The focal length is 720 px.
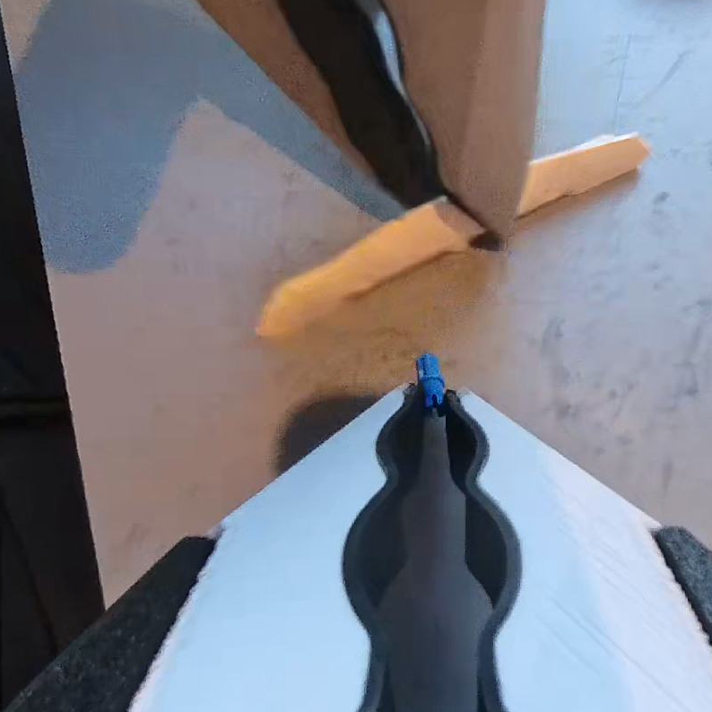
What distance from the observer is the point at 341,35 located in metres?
0.141

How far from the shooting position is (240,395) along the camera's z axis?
16.7 cm

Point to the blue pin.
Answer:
[428,376]

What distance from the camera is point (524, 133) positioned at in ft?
0.454

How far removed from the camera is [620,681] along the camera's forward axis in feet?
0.222

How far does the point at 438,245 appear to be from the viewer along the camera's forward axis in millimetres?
168

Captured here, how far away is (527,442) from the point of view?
0.113 meters

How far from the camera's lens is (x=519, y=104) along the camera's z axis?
13.3 cm
